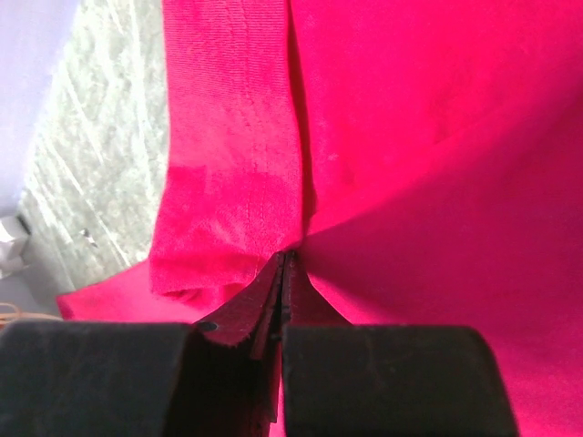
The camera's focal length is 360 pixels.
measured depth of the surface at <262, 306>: 9 centimetres.
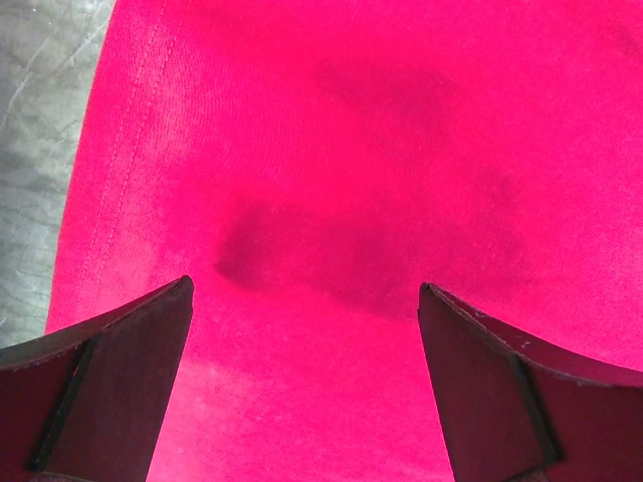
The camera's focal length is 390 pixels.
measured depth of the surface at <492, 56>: 14 centimetres.
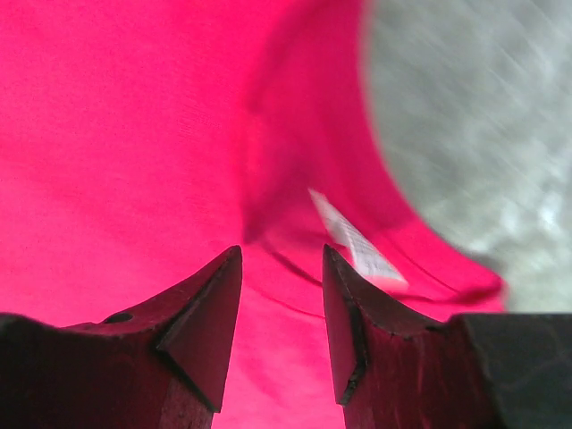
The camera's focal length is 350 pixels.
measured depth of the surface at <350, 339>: 7 centimetres.
